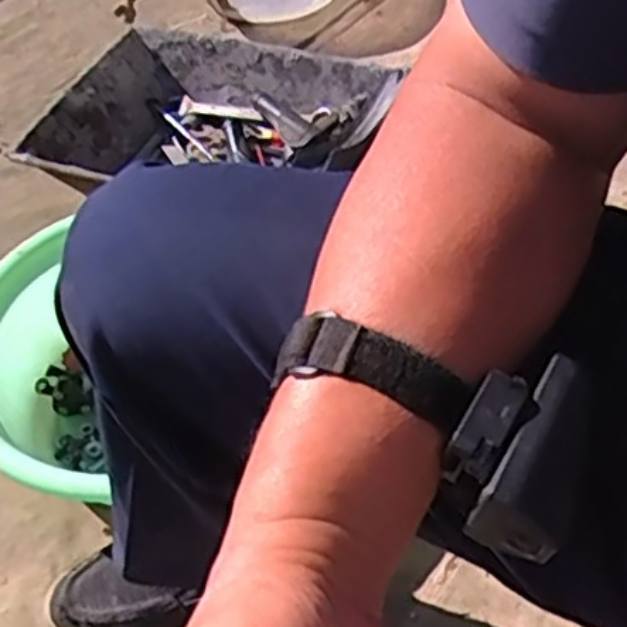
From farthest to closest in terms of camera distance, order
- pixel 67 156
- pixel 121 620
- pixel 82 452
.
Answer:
pixel 67 156
pixel 82 452
pixel 121 620

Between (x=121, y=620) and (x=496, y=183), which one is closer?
(x=496, y=183)

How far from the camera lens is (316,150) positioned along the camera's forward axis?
105.2 centimetres

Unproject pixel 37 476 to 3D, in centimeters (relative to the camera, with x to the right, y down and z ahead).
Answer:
(-24.3, 14.3, 77.1)

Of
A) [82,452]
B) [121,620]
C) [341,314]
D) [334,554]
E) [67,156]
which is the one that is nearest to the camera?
[334,554]

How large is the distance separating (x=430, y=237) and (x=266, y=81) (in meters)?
0.874

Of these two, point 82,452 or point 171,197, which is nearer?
point 171,197

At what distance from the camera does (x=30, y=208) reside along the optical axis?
1158mm

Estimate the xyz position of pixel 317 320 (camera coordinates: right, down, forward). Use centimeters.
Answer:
(0.2, 0.2, 32.1)

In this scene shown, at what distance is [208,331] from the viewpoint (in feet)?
1.275

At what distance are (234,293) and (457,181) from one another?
10.8 centimetres

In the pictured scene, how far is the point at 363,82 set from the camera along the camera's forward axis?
1102mm

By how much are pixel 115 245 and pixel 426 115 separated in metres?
0.151

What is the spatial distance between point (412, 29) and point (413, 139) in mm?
1086

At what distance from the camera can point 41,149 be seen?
1059mm

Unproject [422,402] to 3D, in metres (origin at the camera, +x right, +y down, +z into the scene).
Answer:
(0.038, 0.031, 0.311)

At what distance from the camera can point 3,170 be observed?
3.903 feet

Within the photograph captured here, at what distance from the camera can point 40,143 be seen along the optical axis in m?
1.051

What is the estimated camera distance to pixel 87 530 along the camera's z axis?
79.9 cm

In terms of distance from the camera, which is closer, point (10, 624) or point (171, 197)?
point (171, 197)

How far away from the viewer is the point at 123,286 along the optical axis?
1.264 feet

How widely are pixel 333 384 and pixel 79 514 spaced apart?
0.563m

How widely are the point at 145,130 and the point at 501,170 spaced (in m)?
0.939
